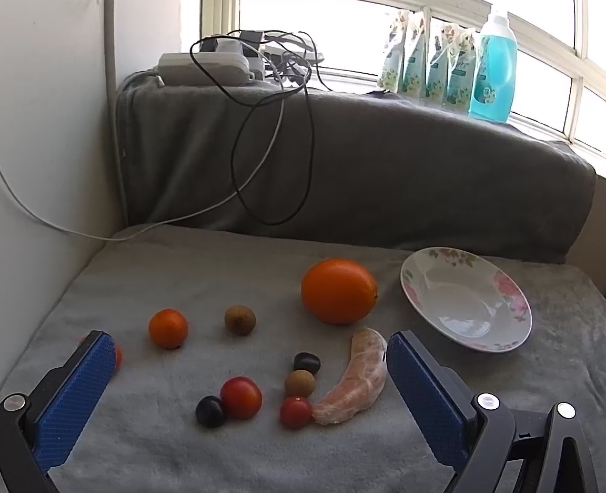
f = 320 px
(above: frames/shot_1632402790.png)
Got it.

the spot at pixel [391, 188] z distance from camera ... 43 centimetres.
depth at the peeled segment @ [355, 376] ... 26 centimetres.
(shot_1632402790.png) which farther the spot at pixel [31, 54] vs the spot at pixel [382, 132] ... The spot at pixel [382, 132].
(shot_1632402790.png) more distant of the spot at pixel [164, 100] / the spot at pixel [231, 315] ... The spot at pixel [164, 100].
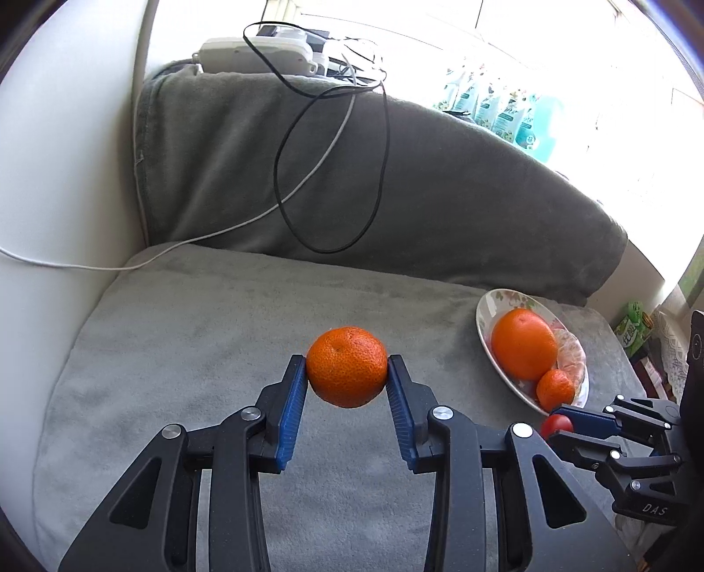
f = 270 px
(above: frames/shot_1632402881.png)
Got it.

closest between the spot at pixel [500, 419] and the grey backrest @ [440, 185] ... The spot at pixel [500, 419].
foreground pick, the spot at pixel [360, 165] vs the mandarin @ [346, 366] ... The mandarin @ [346, 366].
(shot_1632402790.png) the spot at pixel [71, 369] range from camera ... 7 centimetres.
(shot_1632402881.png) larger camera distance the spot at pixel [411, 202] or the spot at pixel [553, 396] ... The spot at pixel [411, 202].
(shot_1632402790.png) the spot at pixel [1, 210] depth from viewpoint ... 19 centimetres.
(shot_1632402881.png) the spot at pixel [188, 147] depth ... 21 centimetres.
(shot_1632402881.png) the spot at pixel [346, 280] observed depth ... 29 centimetres.
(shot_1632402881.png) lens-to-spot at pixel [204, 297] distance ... 23 centimetres.
